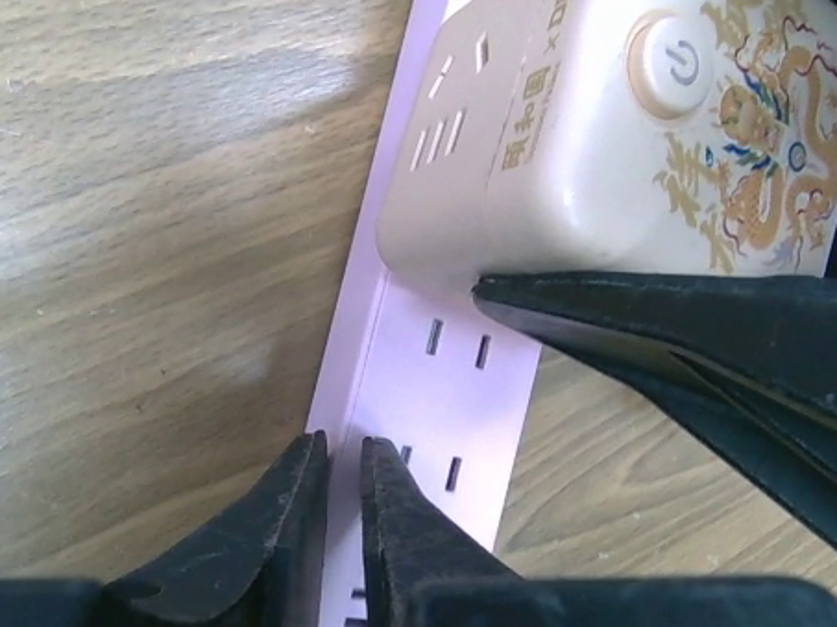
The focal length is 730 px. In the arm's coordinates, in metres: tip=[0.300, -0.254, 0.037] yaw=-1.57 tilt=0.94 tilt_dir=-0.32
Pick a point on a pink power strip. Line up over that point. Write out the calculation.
Pink power strip: at (424, 374)
Spot straight below the gripper: (342, 448)
Error right in the picture ≈ 0.018 m
Error up in the picture ≈ 0.016 m
Picture right, in the arm's axes = (cos(yaw), sin(yaw)) = (cos(-1.57), sin(-1.57)) = (0.001, -1.000)
Picture up, in the arm's axes = (-sin(yaw), cos(yaw)) = (1.000, 0.001)
Move = error right · picture right + error up · picture up = 0.018 · (0.001, -1.000) + 0.016 · (1.000, 0.001) = (0.016, -0.018) m
Goal = tip + move = (0.300, -0.254) + (0.016, -0.018) = (0.316, -0.272) m
Length of the move = √(0.016² + (-0.018)²) = 0.024 m
Lined up already (within 0.02 m)? 0.024 ≥ 0.02, so no
